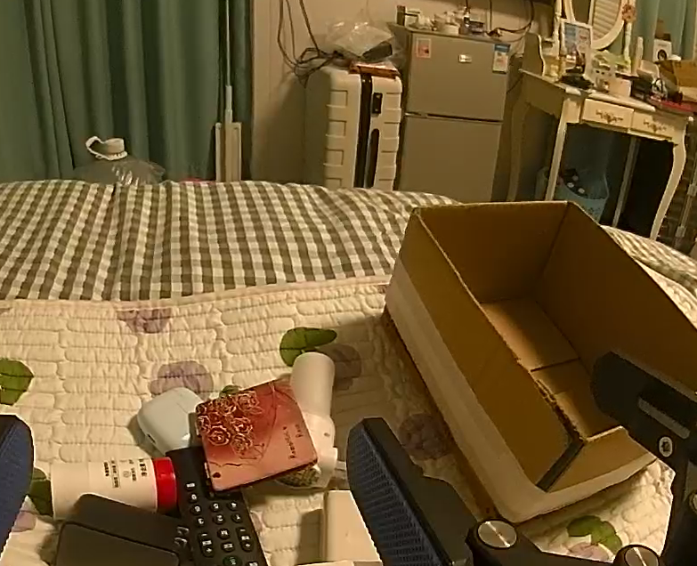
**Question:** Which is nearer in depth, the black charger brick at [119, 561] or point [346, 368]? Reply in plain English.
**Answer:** In the comparison between the black charger brick at [119, 561] and point [346, 368], the closer to the camera is the black charger brick at [119, 561].

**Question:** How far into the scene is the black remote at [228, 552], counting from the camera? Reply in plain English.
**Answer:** From the lens, the black remote at [228, 552] is about 26.9 centimeters away.

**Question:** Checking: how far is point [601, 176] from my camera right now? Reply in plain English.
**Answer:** The range from the camera to point [601, 176] is 220.8 centimeters.

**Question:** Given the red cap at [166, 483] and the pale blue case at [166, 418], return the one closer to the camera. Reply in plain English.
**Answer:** Between the red cap at [166, 483] and the pale blue case at [166, 418], the one more in the foreground is the red cap.

